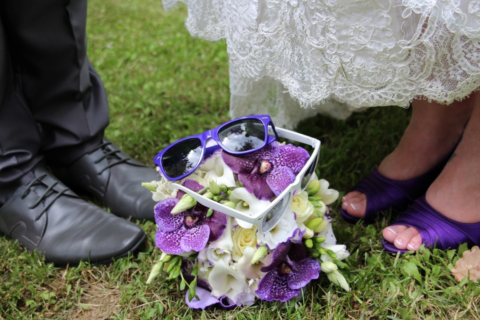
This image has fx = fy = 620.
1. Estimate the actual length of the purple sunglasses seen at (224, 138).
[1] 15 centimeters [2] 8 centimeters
[1] 15 centimeters
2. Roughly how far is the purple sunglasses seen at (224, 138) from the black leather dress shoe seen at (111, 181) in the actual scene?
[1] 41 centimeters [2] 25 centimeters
[2] 25 centimeters
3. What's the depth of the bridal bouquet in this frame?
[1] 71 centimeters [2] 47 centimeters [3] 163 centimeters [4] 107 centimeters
[1] 71 centimeters
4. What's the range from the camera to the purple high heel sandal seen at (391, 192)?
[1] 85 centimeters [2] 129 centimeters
[1] 85 centimeters
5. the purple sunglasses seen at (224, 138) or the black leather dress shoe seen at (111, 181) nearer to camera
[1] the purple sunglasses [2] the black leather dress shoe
[1] the purple sunglasses
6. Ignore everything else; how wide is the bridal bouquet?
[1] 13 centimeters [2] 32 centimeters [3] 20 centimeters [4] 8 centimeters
[3] 20 centimeters
